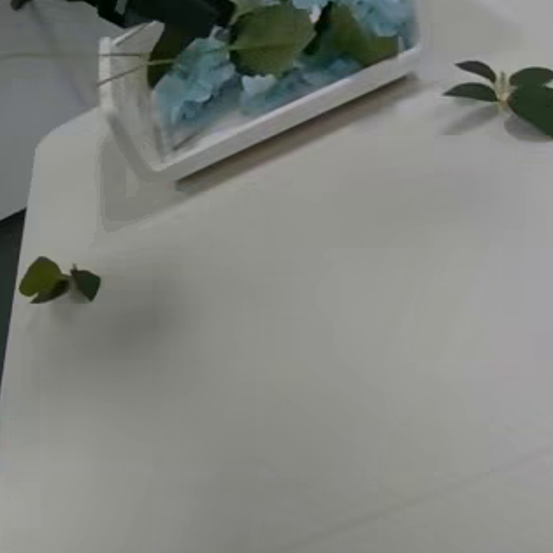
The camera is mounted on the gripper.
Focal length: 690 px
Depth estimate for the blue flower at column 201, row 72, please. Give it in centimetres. Estimated at 86.4 centimetres.
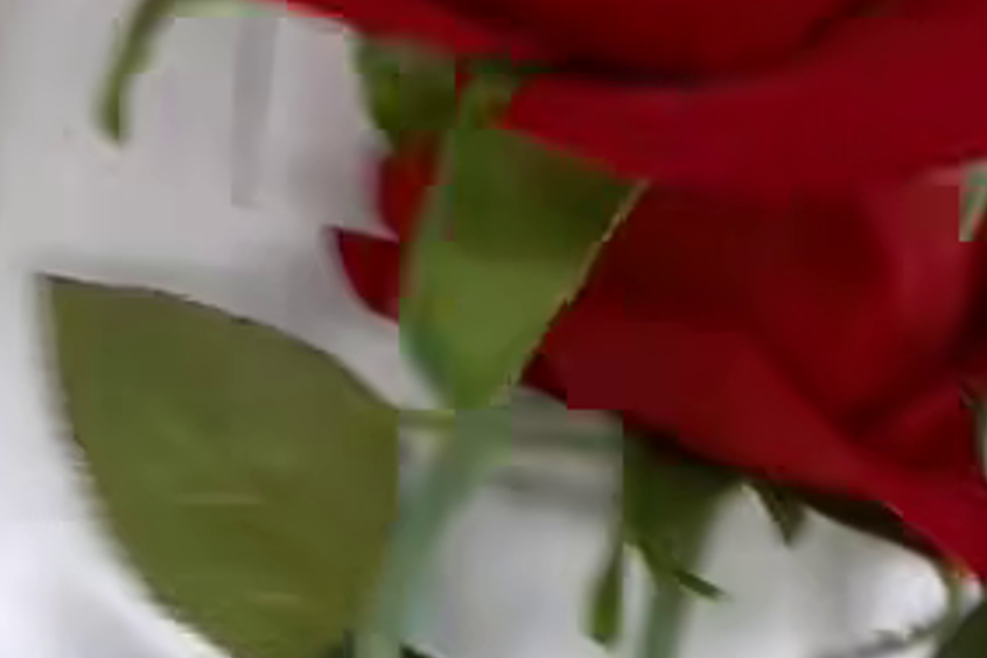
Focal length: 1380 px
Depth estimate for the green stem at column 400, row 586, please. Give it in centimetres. Estimated at 17.5 centimetres.
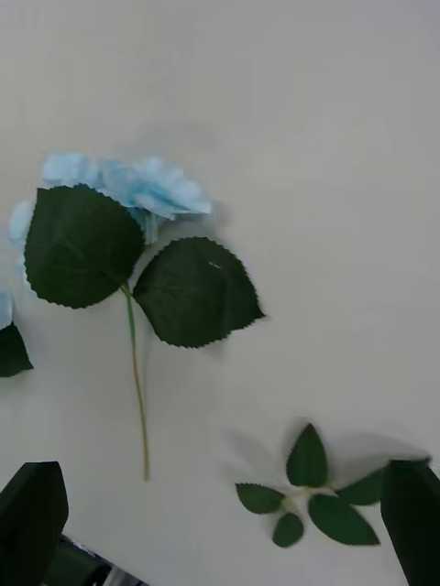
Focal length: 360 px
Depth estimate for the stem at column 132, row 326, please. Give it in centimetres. Estimated at 34.3 centimetres.
